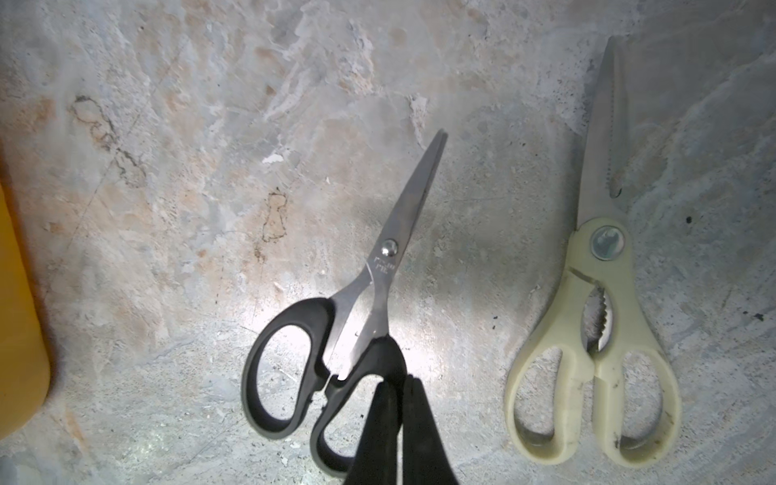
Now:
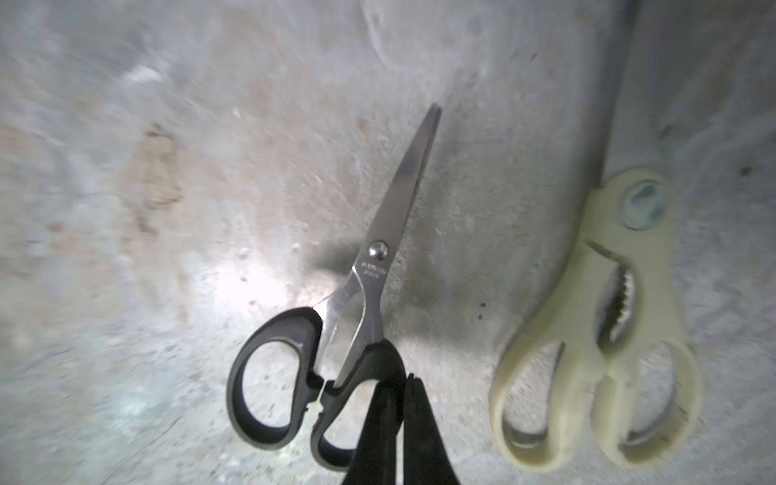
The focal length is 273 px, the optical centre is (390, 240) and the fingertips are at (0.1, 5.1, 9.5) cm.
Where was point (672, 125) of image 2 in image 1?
[624, 188]
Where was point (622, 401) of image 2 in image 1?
[612, 401]
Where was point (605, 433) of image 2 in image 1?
[602, 431]
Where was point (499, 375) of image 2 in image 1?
[510, 377]
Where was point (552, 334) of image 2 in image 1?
[549, 340]
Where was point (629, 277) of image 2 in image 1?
[606, 297]
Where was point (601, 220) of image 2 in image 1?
[578, 253]
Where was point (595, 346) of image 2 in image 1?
[583, 350]
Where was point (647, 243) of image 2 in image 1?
[614, 270]
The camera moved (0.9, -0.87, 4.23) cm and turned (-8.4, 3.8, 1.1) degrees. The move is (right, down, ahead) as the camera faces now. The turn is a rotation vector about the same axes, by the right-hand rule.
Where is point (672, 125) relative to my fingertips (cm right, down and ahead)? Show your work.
Same point in image 1: (624, 188)
Lens distortion: small
Without the rotation = (624, 188) rotated by (8.4, -3.8, -1.1) degrees = (601, 145)
Shift in x = 601 − 672 = -71 px
Pixels from centre = 601 − 390 = 211 px
Depth = (focal length × move right − pixels from centre × move ahead) / shift = (273 × 0.9 − 211 × 4.23) / (-71) = (245.7 − 892.53) / (-71) = -646.83 / (-71) = 9.1 cm
Right of the camera ≈ 9.5 cm
Down from the camera ≈ -3.6 cm
Offset = (right, down, depth) − fingertips = (9.5, -3.6, 9.1) − (0.1, 5.1, 9.5) = (9.4, -8.7, -0.4) cm
Between the fingers? no
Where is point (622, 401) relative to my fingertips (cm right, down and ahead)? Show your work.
Same point in image 1: (612, 401)
Lens distortion: small
Without the rotation = (612, 401) rotated by (8.4, -3.8, -1.1) degrees = (572, 341)
Shift in y = 341 − 401 = -60 px
Pixels from centre = 341 − 240 = 101 px
Depth = (focal length × move down − pixels from centre × move ahead) / shift = (273 × (-0.87) − 101 × 4.23) / (-60) = (-237.51 − 427.23) / (-60) = -664.74 / (-60) = 11.1 cm
Right of the camera ≈ 9.4 cm
Down from the camera ≈ 6.2 cm
Offset = (right, down, depth) − fingertips = (9.4, 6.2, 11.1) − (0.1, 5.1, 9.5) = (9.3, 1.1, 1.6) cm
Between the fingers? no
